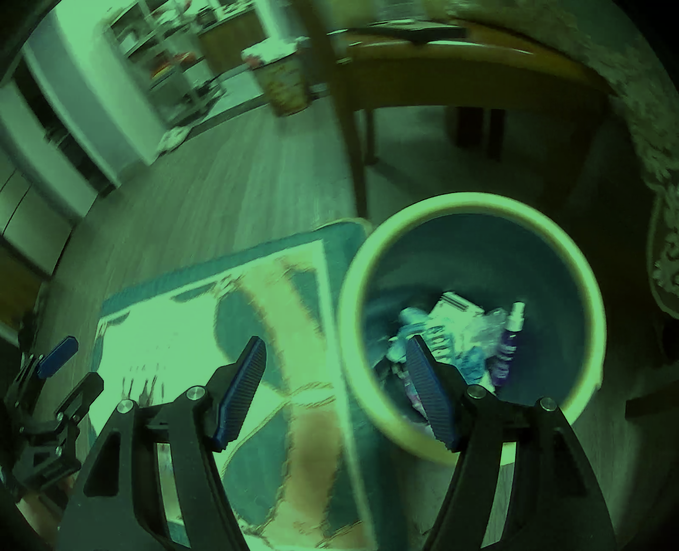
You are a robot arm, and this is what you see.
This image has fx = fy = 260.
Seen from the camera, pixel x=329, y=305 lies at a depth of 257 mm.
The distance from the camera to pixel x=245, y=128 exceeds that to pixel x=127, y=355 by 801 mm.
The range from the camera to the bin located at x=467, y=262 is 317 mm.
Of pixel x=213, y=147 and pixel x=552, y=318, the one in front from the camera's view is pixel x=552, y=318.
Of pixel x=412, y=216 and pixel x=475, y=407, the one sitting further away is pixel x=412, y=216.
